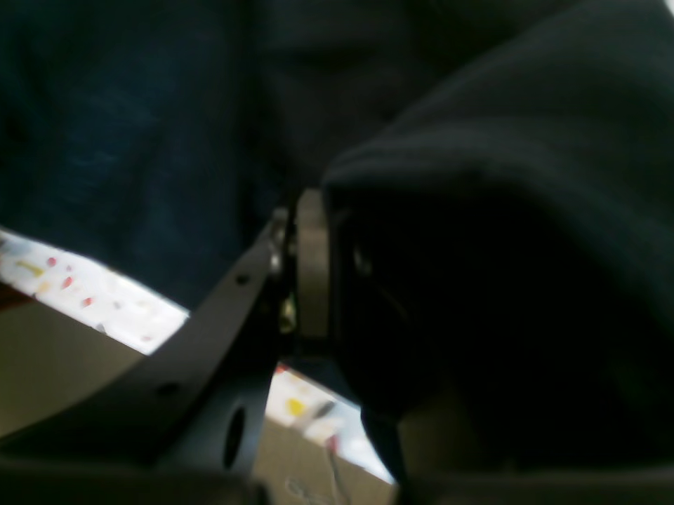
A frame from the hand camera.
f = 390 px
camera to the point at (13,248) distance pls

Roughly 12.3 inches.

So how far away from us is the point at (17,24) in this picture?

Roughly 8.6 inches.

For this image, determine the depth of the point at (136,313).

Roughly 11.2 inches.

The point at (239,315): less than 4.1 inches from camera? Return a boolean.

True

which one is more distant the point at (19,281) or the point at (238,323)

The point at (19,281).

